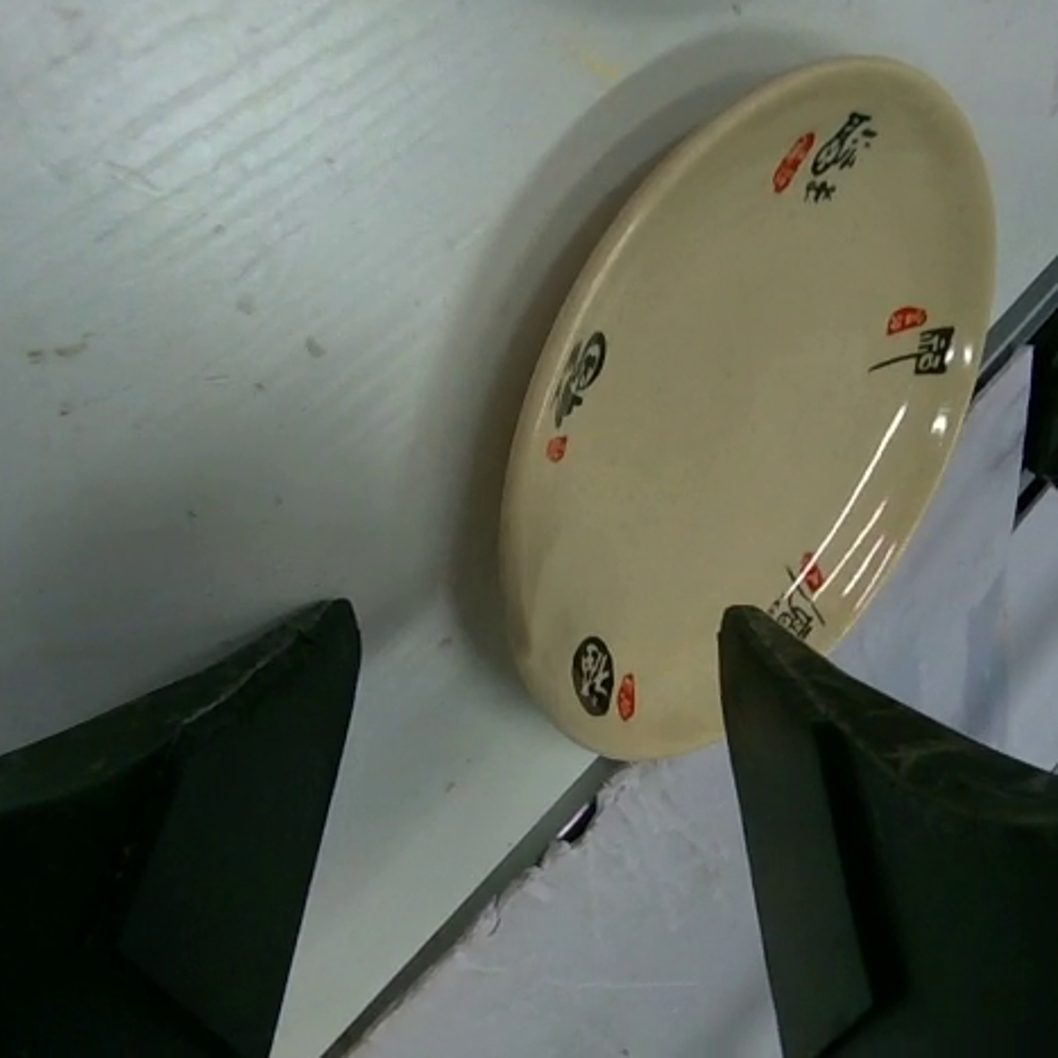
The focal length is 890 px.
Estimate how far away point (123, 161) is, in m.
0.102
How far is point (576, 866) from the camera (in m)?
0.234
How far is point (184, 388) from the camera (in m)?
0.117
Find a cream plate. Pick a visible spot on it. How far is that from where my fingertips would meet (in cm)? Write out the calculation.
Where the fingertips would meet: at (533, 623), depth ≈ 14.9 cm
Cream plate: at (746, 406), depth ≈ 20.0 cm
Ahead = object depth - fingertip depth = 20.0 - 14.9 = 5.1 cm
Right of the fingertips ≈ 4.6 cm
Down from the fingertips ≈ -4.3 cm
Straight-line distance = √(ahead² + right² + down²) = √(5.1² + 4.6² + (-4.3)²) = 8.1 cm
